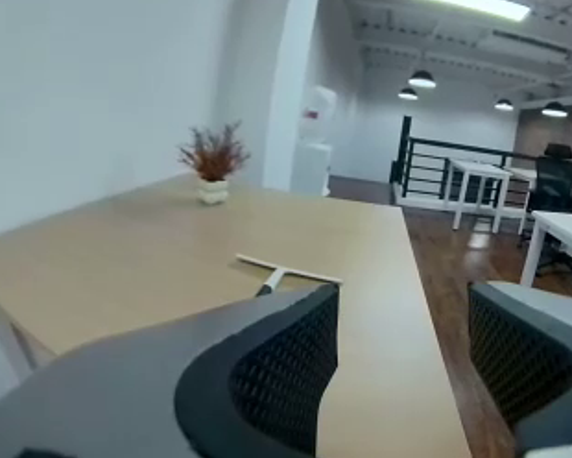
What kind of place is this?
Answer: An office-like room
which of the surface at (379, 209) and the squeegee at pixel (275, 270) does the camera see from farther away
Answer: the surface at (379, 209)
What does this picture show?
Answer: It shows a gripper's view over a light wooden table holding a T-shaped tool and a small potted plant, with an open office-like room beyond.
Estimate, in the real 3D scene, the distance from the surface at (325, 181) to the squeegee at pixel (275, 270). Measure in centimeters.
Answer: about 179 cm
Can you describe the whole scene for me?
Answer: A light wooden table stands against a white wall, with a small potted plant with reddish leaves and a squeegee-like tool with a white bar on top. Behind it is an open room with a dark wood floor, white tables, a black office chair, a black railing and hanging lamps. Dark gripper fingers with textured pads reach in from the bottom of the view.
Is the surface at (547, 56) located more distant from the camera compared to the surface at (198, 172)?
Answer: yes
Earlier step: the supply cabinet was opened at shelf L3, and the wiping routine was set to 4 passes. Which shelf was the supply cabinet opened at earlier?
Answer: It was opened at shelf L3.
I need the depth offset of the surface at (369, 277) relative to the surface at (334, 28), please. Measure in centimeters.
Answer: about -232 cm
